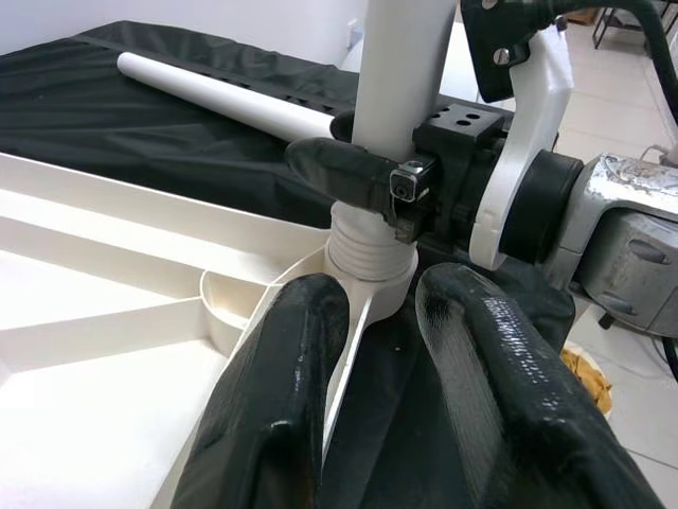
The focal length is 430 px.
Is point (568, 205) set back farther from the camera than point (302, 143)? Write 1 for yes and 0 for no.
Answer:
0
So how much further back is point (109, 247) than point (297, 362), then?
Answer:
It's 16.2cm deeper.
Figure out whether point (212, 151) or point (588, 284) is nearer the camera.
Answer:
Point (588, 284) is the nearer one.
Can you measure point (302, 143) to point (297, 362)?
Answer:
Estimated: 14.9cm.
depth from camera for point (351, 195)
Answer:
Roughly 18.6cm from the viewpoint.
